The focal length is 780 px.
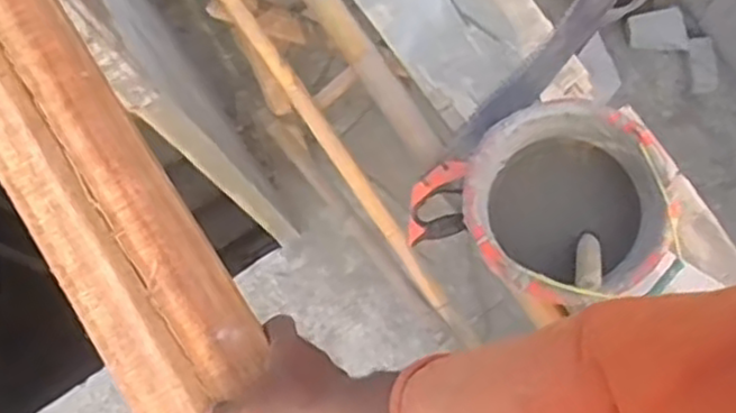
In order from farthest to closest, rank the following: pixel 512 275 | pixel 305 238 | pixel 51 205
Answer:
pixel 305 238 → pixel 512 275 → pixel 51 205

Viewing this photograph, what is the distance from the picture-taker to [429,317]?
72.14 inches

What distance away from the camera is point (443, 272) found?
8.162 ft

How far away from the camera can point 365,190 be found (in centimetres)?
171.4

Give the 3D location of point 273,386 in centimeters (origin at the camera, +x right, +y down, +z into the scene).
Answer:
(-6.5, 12.7, 54.9)

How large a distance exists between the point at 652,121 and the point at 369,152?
3.379ft

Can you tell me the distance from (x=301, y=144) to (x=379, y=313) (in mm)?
703

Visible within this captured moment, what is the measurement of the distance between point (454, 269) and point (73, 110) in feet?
6.316

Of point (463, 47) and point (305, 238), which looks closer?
point (463, 47)

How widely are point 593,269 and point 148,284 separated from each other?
0.649 m

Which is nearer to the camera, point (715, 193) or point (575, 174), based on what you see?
point (575, 174)

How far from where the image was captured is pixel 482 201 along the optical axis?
3.601 feet

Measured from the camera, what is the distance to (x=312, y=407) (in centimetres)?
53.2

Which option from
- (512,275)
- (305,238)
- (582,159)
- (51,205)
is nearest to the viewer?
(51,205)

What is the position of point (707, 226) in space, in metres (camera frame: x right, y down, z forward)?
(0.540, 0.031, 1.215)

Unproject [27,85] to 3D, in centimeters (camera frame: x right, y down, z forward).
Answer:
(-27.4, -9.7, 65.4)

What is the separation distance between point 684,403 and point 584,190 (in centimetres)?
90.4

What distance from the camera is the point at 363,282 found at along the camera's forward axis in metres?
2.668

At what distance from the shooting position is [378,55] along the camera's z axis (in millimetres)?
1338

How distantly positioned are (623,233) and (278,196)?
168.6cm

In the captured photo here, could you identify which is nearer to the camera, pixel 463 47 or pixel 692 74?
pixel 463 47

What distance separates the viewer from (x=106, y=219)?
0.619m

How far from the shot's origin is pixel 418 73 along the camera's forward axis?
132.4 cm
